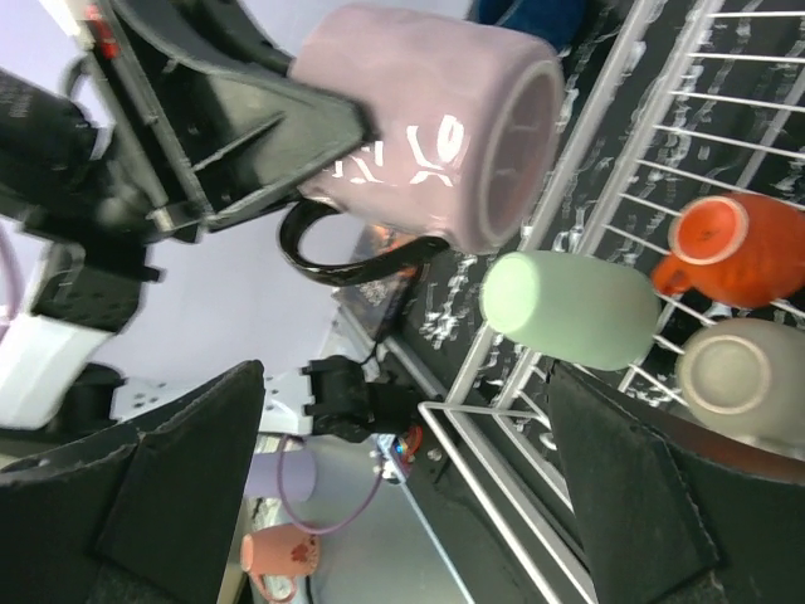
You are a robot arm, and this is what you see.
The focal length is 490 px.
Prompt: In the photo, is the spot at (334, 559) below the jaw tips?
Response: yes

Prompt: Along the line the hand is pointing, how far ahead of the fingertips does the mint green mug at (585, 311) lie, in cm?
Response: approx. 11.2cm

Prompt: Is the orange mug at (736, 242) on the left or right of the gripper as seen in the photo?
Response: right

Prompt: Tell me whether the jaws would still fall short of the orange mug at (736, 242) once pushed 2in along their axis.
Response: yes

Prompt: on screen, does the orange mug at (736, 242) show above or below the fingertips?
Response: above

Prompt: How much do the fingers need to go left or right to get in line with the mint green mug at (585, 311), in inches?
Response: right 4.4in

